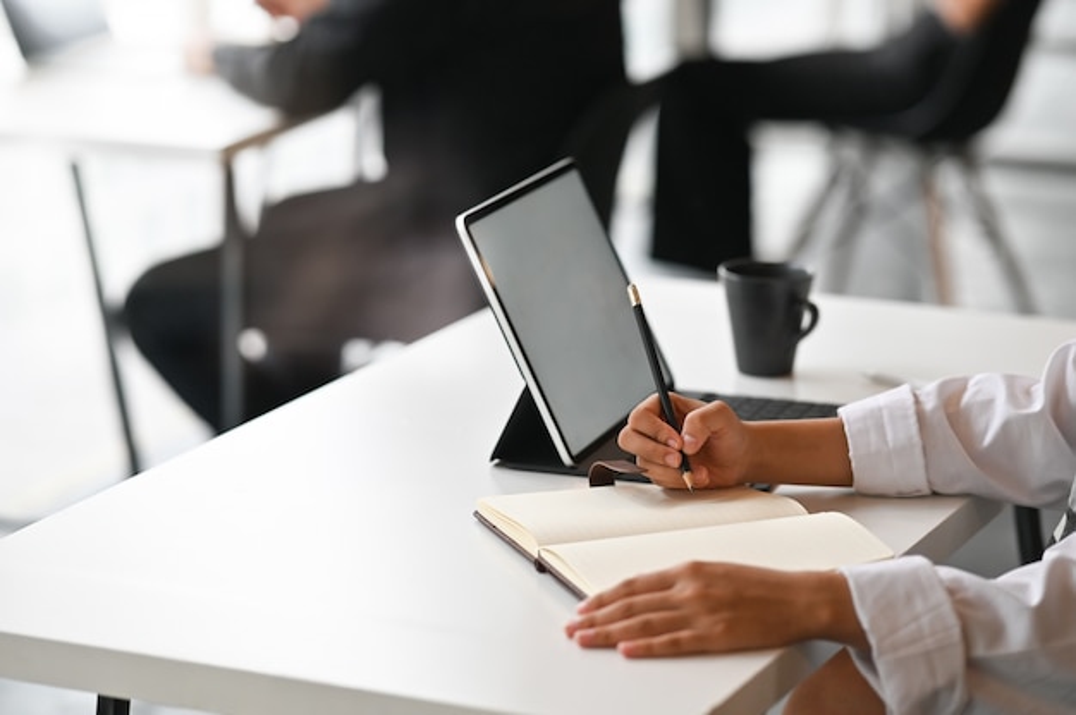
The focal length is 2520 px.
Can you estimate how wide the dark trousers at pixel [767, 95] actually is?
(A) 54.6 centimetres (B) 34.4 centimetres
B
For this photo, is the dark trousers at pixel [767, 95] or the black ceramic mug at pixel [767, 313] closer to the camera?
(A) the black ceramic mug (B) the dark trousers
A
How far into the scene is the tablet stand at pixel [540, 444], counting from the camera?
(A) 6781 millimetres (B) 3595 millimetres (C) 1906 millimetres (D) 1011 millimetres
C
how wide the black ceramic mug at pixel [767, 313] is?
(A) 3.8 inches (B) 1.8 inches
A
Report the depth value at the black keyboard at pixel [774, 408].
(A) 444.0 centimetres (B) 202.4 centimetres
B
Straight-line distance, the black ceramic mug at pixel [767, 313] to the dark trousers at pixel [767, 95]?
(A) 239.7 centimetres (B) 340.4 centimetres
A
